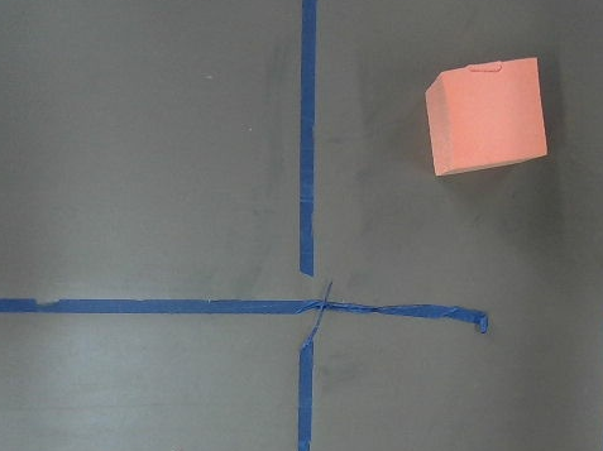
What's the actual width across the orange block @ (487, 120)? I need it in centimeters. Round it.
Side to side, the width of the orange block @ (487, 120) is about 8 centimeters.

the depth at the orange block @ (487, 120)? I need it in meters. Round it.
In camera coordinates, the orange block @ (487, 120) has a depth of 0.37 meters.

